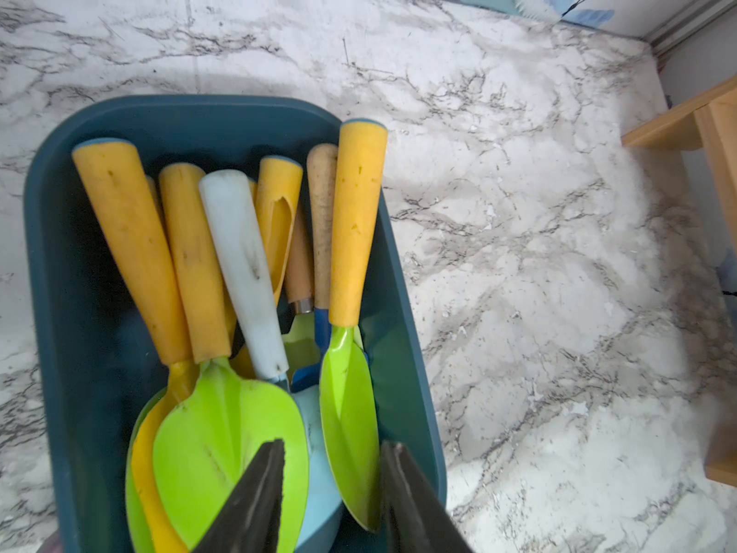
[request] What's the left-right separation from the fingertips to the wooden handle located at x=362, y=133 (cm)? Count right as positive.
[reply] +1.6
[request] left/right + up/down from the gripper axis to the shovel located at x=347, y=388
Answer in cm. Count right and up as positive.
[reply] +0.9, -4.2
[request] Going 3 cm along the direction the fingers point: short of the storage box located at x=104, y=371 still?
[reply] Yes.
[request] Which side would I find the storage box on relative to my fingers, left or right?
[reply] left
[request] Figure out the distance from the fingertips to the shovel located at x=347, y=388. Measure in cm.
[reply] 8.1
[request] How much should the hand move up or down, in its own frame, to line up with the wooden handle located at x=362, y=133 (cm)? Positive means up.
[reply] +8.0
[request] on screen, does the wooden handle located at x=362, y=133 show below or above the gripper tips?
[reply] Above.
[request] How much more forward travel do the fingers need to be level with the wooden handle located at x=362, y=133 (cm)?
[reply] 10.5
